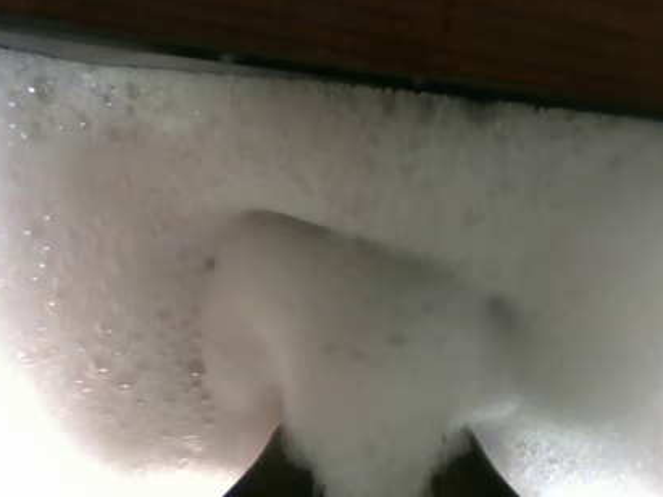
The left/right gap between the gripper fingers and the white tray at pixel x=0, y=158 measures 0.059m left.
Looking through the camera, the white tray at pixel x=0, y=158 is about 0.084m away.
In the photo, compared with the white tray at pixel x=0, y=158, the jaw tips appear lower.
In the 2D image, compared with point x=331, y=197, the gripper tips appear lower.
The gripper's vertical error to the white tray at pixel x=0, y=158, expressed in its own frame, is 0.042m up.
